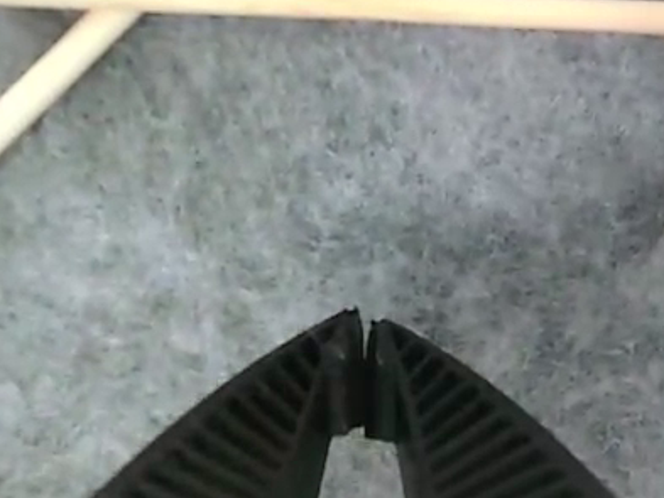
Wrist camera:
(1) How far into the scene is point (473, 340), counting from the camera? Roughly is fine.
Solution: Depth: 14 cm.
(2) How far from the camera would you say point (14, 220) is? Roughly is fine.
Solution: Around 13 cm.
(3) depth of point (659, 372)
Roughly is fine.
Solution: 14 cm, roughly.
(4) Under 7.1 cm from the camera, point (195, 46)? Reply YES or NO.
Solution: NO
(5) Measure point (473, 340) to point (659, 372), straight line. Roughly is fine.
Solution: I'd say 4 cm.
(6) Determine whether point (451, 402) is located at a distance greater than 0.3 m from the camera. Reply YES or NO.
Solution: NO
